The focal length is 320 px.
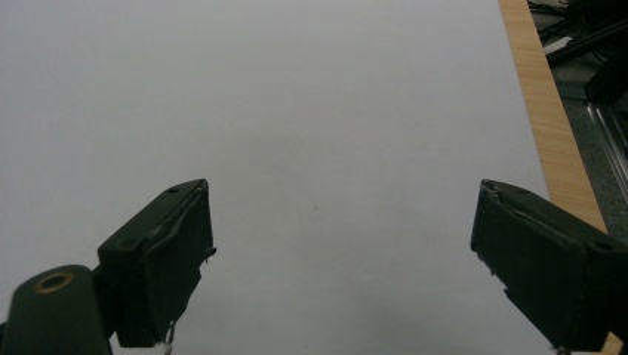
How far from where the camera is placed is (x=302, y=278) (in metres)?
0.14

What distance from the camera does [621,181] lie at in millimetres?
1000

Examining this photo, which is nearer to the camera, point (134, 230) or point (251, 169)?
point (134, 230)

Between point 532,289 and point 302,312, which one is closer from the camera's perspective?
point 532,289

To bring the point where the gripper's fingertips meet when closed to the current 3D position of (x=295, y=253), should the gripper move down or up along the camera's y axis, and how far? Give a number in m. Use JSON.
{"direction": "down", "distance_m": 0.028}

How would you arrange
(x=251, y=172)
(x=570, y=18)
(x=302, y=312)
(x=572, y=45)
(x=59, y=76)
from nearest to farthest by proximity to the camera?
1. (x=302, y=312)
2. (x=251, y=172)
3. (x=59, y=76)
4. (x=572, y=45)
5. (x=570, y=18)

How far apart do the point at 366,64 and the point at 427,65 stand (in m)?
0.04

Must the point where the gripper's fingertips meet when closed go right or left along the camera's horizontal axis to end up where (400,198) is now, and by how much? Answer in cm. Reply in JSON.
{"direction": "right", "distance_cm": 3.6}

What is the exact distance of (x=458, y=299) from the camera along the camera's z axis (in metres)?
0.14

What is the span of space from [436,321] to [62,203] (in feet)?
0.60

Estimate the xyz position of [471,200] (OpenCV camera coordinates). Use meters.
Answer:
(0.081, 0.012, 0.165)

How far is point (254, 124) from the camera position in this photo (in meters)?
0.19

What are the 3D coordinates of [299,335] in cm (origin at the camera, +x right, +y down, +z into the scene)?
(-0.5, 6.3, 12.8)

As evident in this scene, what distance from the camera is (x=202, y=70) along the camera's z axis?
215mm

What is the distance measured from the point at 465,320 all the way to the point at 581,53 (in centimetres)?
143.4

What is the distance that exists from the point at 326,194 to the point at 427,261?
5.7 centimetres

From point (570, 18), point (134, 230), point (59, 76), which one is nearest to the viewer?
point (134, 230)

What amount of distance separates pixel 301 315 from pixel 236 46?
187mm

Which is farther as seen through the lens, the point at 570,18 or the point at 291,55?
the point at 570,18

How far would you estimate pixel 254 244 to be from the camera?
14.8cm

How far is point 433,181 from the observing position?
0.561 feet

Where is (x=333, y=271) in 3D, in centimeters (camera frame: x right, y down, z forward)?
(0.9, 4.2, 14.2)

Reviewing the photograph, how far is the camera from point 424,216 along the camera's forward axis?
0.16 m

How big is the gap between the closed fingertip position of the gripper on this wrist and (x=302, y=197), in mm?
52

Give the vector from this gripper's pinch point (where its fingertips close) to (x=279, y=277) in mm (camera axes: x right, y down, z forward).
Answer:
(-24, 37, 28)

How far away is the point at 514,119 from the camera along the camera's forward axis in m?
0.20
